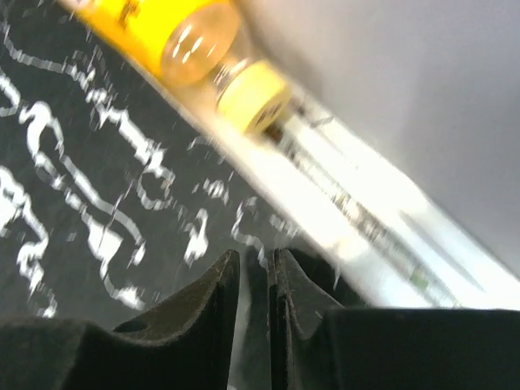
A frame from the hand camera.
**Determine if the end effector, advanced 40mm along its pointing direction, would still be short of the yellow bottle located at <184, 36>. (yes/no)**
yes

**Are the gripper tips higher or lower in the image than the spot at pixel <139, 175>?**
In the image, the gripper tips appear lower than the spot at pixel <139, 175>.

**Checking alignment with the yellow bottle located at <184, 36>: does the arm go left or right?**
Pretty sure it's left.

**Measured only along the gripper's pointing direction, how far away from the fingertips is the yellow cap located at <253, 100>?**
About 0.050m, forward only.

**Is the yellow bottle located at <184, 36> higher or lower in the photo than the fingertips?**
In the photo, the yellow bottle located at <184, 36> appears higher than the fingertips.

